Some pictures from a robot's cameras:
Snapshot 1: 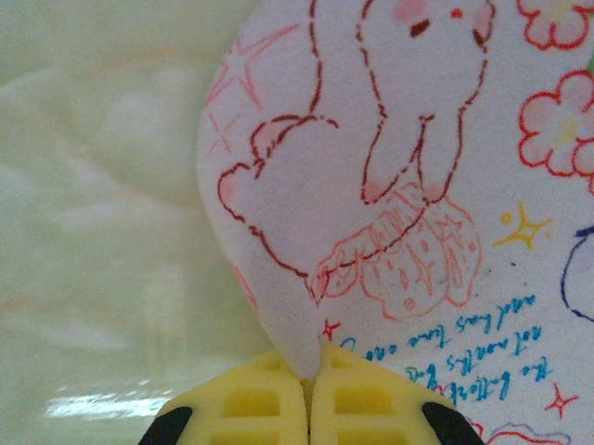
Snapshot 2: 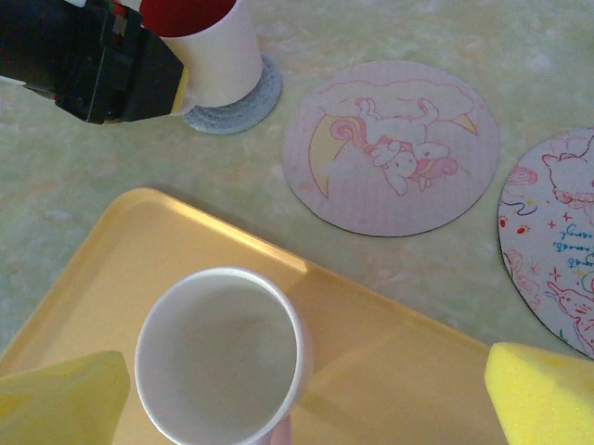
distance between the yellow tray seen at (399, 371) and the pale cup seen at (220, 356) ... 12.1 cm
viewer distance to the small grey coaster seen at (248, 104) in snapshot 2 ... 34.7 cm
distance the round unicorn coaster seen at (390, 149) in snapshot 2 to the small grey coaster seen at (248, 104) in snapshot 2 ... 14.2 cm
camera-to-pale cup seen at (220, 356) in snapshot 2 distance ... 24.5 cm
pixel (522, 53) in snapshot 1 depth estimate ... 7.6 cm
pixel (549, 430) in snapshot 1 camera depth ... 10.2 cm
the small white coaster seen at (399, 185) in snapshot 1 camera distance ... 8.1 cm
